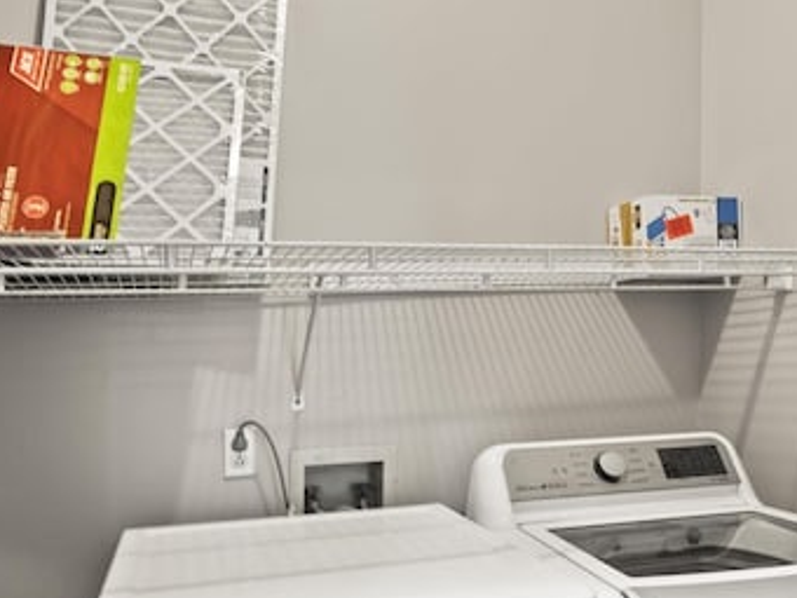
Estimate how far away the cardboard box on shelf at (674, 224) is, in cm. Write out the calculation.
Opposite edges: (606, 220), (741, 220)
True size ≈ 29.6 cm
Apparent size = 741 - 606 = 135 px
Focal length ≈ 680 px
Distance = focal length × true size / apparent size = 680 × 29.6 / 135 = 149.1 cm
